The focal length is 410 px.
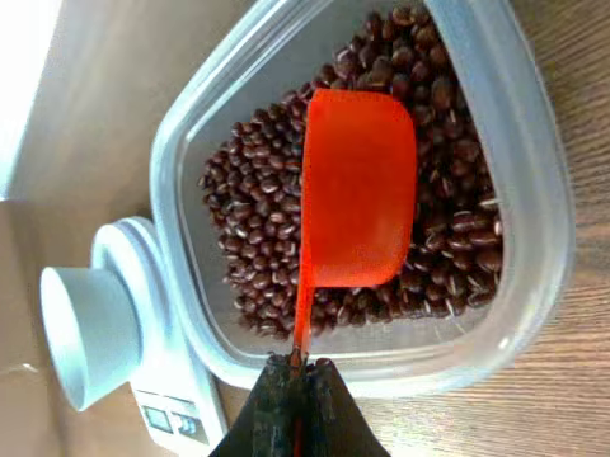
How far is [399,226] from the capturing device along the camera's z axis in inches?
4.06

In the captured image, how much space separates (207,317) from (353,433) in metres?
0.136

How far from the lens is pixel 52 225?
27.43 inches

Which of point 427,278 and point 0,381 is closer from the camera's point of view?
point 427,278

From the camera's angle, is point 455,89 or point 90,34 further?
point 90,34

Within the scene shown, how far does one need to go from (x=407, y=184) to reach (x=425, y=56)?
0.042m

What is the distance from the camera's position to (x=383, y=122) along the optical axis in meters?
0.105

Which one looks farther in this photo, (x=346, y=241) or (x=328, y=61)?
(x=328, y=61)

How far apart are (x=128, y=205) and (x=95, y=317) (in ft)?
0.498

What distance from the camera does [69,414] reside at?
2.714ft

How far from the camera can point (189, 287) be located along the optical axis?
0.622 ft

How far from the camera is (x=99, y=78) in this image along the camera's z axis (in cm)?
43.8

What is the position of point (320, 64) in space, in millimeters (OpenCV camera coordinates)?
(6, -58, 145)

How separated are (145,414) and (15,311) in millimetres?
778

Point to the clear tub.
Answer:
(515, 165)

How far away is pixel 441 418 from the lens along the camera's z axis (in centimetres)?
18.5

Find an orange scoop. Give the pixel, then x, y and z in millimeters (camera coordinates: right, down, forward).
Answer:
(357, 191), at (13, -9, 100)

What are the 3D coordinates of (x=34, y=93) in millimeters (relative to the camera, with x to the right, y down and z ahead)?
(-428, -215, 650)

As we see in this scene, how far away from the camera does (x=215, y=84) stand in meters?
0.155
